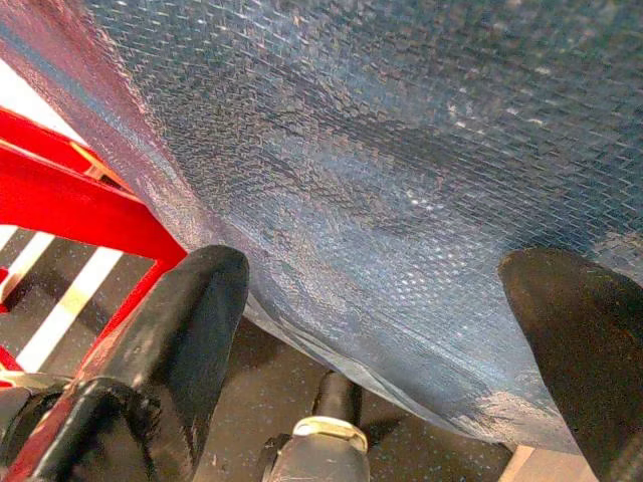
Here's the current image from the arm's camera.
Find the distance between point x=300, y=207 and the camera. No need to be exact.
Somewhere near 14 centimeters.
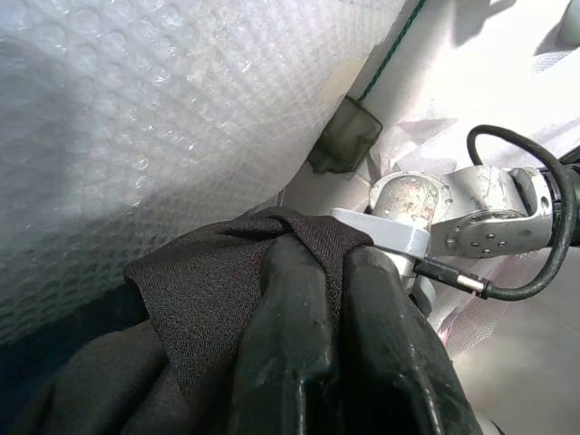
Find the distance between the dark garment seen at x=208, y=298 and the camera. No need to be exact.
Somewhere near 10 centimeters.
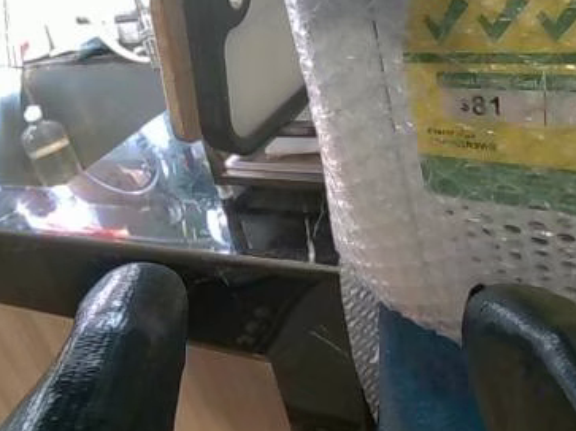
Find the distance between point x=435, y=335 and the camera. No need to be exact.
Somewhere near 26 centimeters.
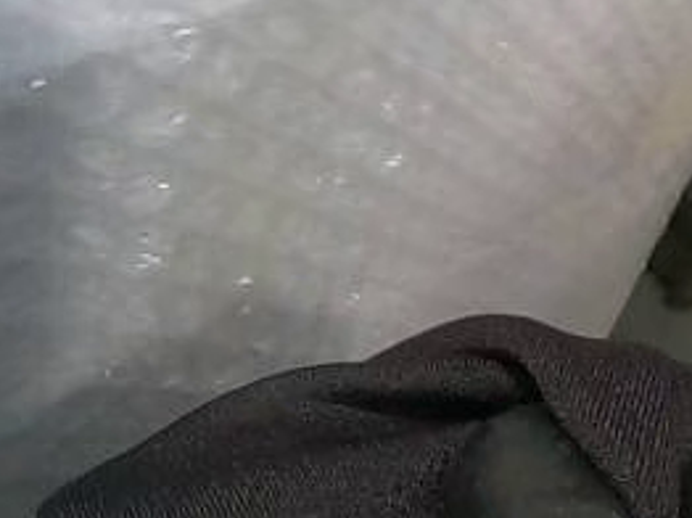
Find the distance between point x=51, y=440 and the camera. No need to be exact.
Somewhere near 16 centimeters.
